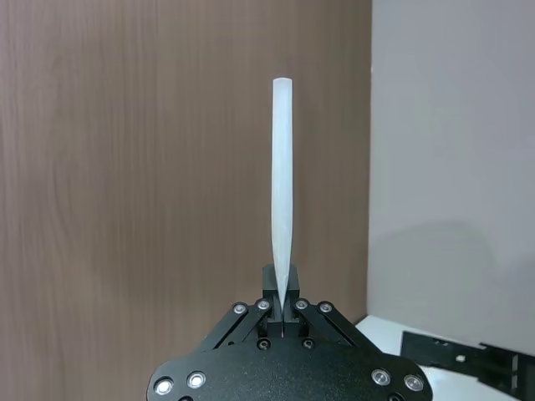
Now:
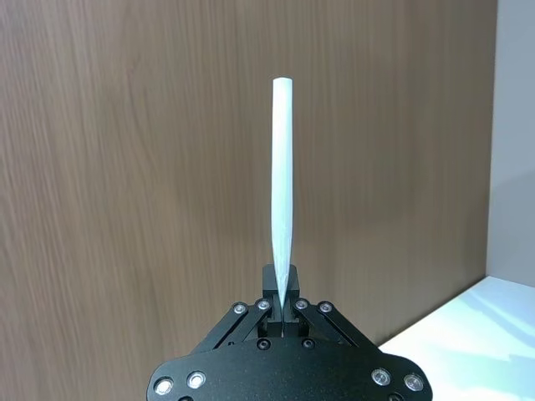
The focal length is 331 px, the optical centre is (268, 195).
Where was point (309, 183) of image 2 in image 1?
[216, 249]
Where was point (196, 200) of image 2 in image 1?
[112, 273]
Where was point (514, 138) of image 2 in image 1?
[384, 203]
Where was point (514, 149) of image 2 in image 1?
[385, 211]
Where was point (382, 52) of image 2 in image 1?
hidden
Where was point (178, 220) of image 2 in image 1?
[93, 292]
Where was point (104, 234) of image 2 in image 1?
[17, 312]
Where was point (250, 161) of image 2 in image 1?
[164, 234]
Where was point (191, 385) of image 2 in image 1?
on the gripper
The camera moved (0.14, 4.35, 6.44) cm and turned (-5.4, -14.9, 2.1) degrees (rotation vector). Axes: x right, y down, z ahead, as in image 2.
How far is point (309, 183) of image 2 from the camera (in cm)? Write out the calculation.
In image 1: (216, 249)
Lens distortion: small
Corrected for the turn = (216, 249) rotated by (5.4, 14.9, -2.1) degrees = (304, 217)
Shift in y = 217 − 183 = 34 px
Pixels from centre = 217 − 195 = 22 px
Depth = (focal length × move down − pixels from centre × move ahead) ÷ shift = (331 × 4.35 − 22 × 6.44) ÷ 34 = (1439.85 − 141.68) ÷ 34 = 1298.17 ÷ 34 = 38.2 cm
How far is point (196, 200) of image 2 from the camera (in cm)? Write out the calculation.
In image 1: (112, 273)
Lens distortion: small
Corrected for the turn = (112, 273) rotated by (5.4, 14.9, -2.1) degrees = (211, 239)
Shift in y = 239 − 200 = 39 px
Pixels from centre = 239 − 195 = 44 px
Depth = (focal length × move down − pixels from centre × move ahead) ÷ shift = (331 × 4.35 − 44 × 6.44) ÷ 39 = (1439.85 − 283.36) ÷ 39 = 1156.49 ÷ 39 = 29.7 cm
